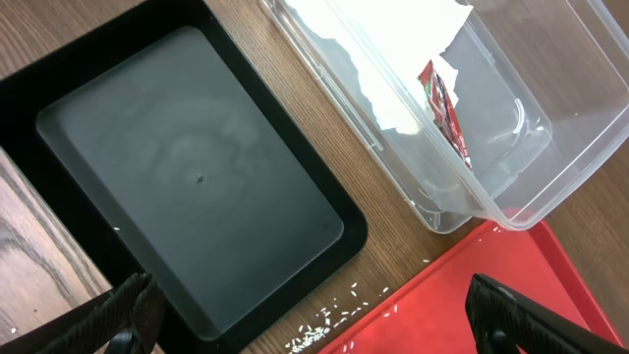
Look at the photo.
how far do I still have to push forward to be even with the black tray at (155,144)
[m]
About 0.198 m along the axis.
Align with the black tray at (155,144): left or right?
Hmm, left.
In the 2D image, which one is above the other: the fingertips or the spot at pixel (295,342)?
In the 2D image, the fingertips are above the spot at pixel (295,342).
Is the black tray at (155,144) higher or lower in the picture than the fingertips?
The black tray at (155,144) is higher in the picture.
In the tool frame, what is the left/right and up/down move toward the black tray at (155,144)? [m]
You'd move 0.142 m left and 0.026 m down.
